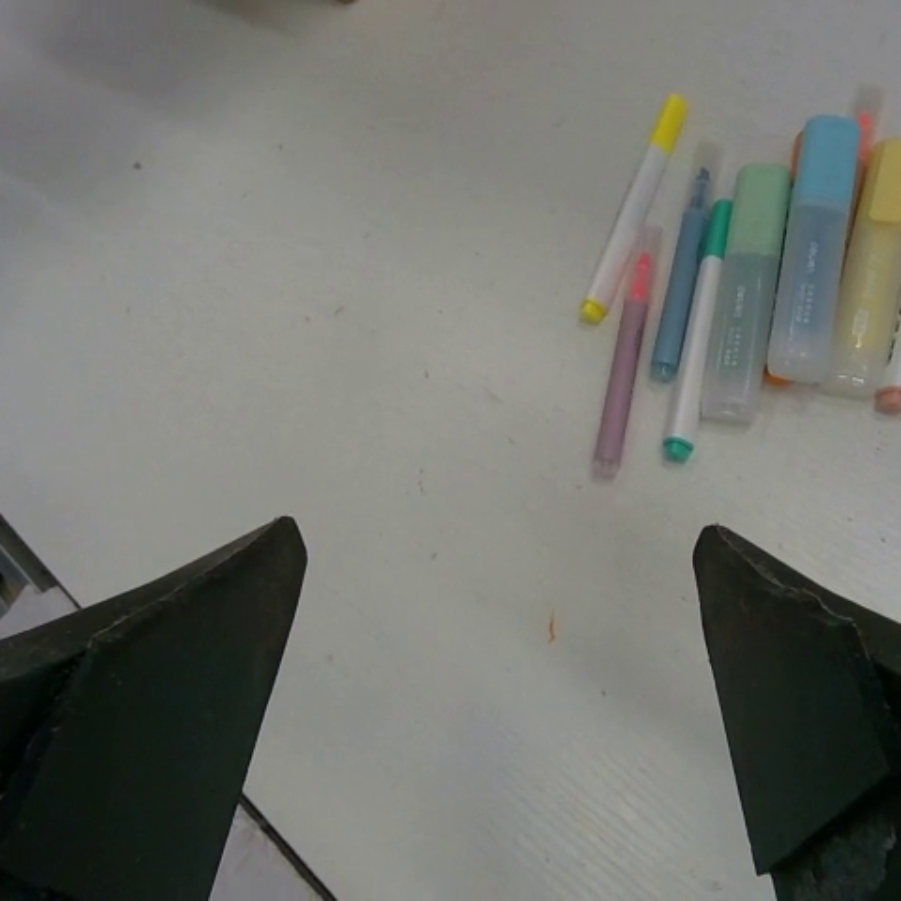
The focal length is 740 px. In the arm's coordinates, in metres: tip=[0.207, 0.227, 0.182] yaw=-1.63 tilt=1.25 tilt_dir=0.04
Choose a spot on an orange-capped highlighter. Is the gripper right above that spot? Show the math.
Orange-capped highlighter: at (892, 398)
Going straight down, the gripper lands at: (626, 635)
Offset right in the image ≈ 0.110 m
Offset up in the image ≈ 0.088 m
Image right, in the arm's axes = (cos(yaw), sin(yaw)) = (cos(-1.63), sin(-1.63)) = (-0.059, -0.998)
Image up, in the arm's axes = (-sin(yaw), cos(yaw)) = (0.998, -0.059)
Move = offset right * image right + offset up * image up = 0.110 * (-0.059, -0.998) + 0.088 * (0.998, -0.059) = (0.081, -0.115) m
Target = tip + move = (0.207, 0.227) + (0.081, -0.115) = (0.288, 0.112) m
Distance to move = sqrt(0.081^2 + (-0.115)^2) = 0.141 m
Lined up (within 0.02 m)? 0.141 >= 0.02, so no
